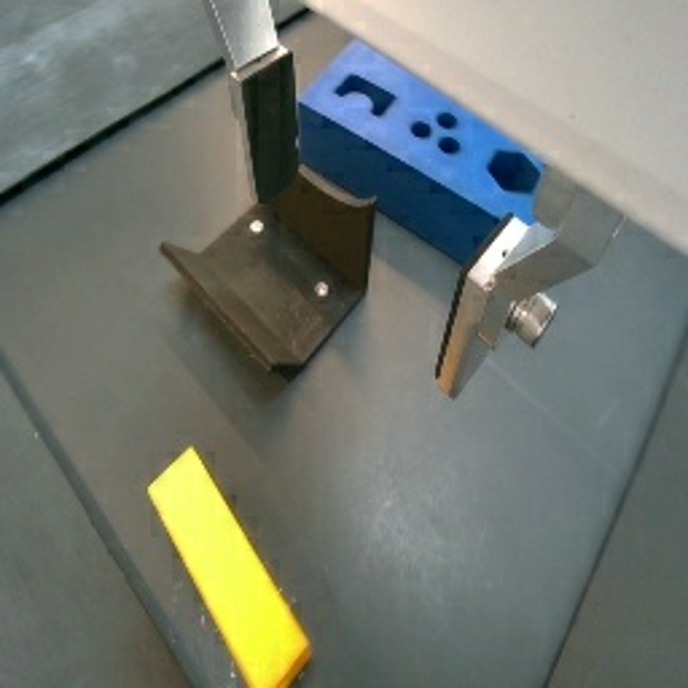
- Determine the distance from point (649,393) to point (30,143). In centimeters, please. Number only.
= 54.2
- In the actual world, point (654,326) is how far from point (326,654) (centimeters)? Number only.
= 31.6
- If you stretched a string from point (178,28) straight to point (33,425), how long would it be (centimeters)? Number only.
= 34.1
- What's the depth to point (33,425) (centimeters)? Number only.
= 28.3
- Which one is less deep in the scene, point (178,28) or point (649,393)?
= point (649,393)
